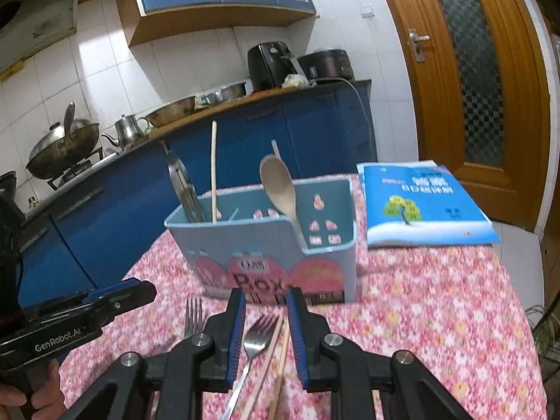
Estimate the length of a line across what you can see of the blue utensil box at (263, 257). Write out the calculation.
True span: about 12.5 cm
Edges: (256, 186), (268, 303)
Span in pixels = sqrt((268 - 256)^2 + (303 - 186)^2) = 118 px
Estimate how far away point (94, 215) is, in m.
0.522
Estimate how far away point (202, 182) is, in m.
0.712
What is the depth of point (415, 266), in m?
0.233
